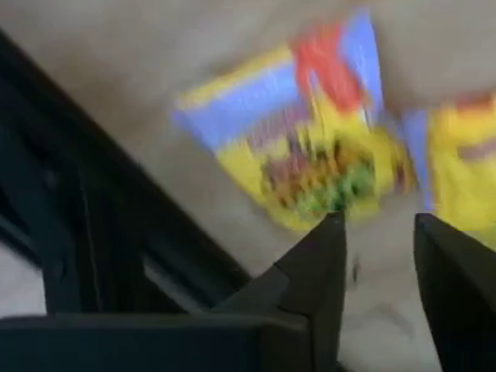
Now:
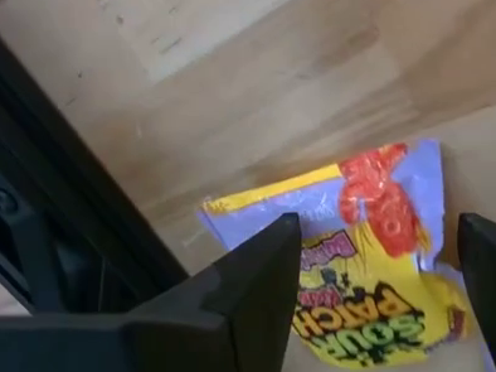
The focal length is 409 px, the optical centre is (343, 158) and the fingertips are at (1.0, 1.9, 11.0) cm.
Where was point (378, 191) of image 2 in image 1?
[325, 63]
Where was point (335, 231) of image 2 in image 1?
[295, 104]
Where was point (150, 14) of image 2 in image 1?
out of view
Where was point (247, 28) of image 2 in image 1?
out of view
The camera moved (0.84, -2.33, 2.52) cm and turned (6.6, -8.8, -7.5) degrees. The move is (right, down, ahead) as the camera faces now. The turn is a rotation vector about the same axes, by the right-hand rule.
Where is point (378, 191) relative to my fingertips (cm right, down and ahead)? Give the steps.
In image 1: (325, 63)
Lens distortion: small
Without the rotation = (325, 63) rotated by (-6.6, 8.8, 7.5) degrees = (397, 114)
Shift in y = 114 - 191 = -77 px
Pixels from centre = 114 - 158 = -44 px
Depth = (focal length · move down - pixels from centre · move ahead) / shift = (409 · (-2.33) - (-44) · 2.52) / (-77) = (-952.97 - (-110.88)) / (-77) = -842.09 / (-77) = 10.9 cm
Right of the camera = (x - centre x) · depth / focal length = (378 - 343) · 10.9 / 409 = 0.9 cm
Down from the camera = (y - centre y) · depth / focal length = (191 - 158) · 10.9 / 409 = 0.9 cm
From the fingertips = (right, down, depth) - fingertips = (0.9, 0.9, 10.9) - (1.0, 1.9, 11.0) = (-0.1, -1.0, -0.1) cm
Between the fingers? yes
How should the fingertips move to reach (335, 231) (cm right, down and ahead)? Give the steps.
In image 1: (295, 104)
Lens distortion: small
Without the rotation = (295, 104) rotated by (-6.6, 8.8, 7.5) degrees = (362, 150)
Shift in y = 150 - 231 = -81 px
Pixels from centre = 150 - 158 = -8 px
Depth = (focal length · move down - pixels from centre · move ahead) / shift = (409 · (-2.33) - (-8) · 2.52) / (-81) = (-952.97 - (-20.16)) / (-81) = -932.81 / (-81) = 11.5 cm
Right of the camera = (x - centre x) · depth / focal length = (335 - 343) · 11.5 / 409 = -0.2 cm
Down from the camera = (y - centre y) · depth / focal length = (231 - 158) · 11.5 / 409 = 2.1 cm
From the fingertips = (right, down, depth) - fingertips = (-0.2, 2.1, 11.5) - (1.0, 1.9, 11.0) = (-1.2, 0.2, 0.5) cm
Between the fingers? yes
